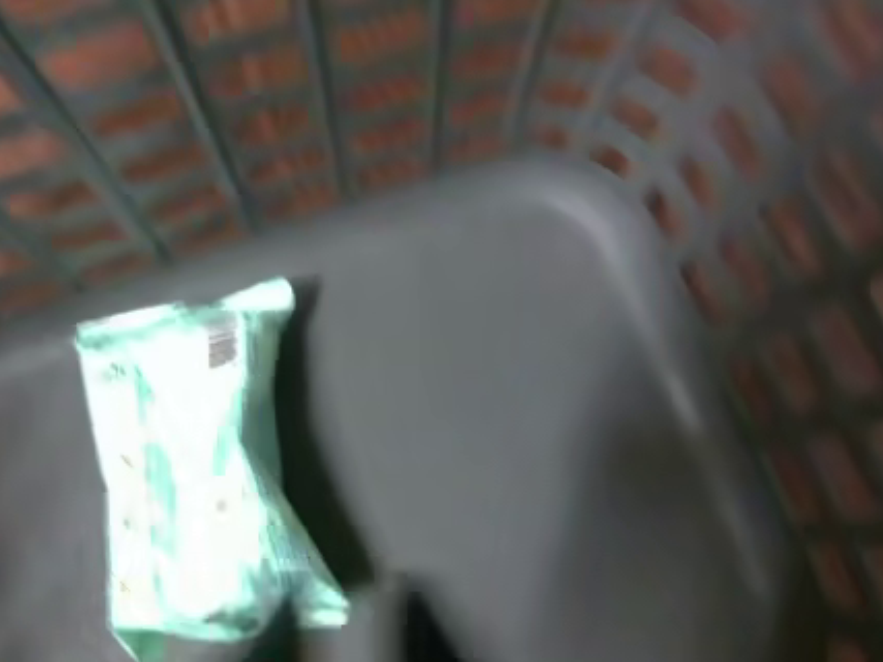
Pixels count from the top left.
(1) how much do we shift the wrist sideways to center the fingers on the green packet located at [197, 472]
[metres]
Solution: 0.050 m left.
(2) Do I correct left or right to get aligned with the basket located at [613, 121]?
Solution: Right.
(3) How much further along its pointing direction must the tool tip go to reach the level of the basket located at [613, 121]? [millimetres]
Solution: ~171 mm.
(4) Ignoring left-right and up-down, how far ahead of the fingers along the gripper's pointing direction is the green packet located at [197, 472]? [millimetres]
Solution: ~119 mm.
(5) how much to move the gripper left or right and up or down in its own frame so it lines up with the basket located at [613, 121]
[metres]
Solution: 0.091 m right and 0.048 m up.
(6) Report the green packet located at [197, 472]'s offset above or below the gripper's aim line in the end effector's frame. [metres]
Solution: 0.060 m down.
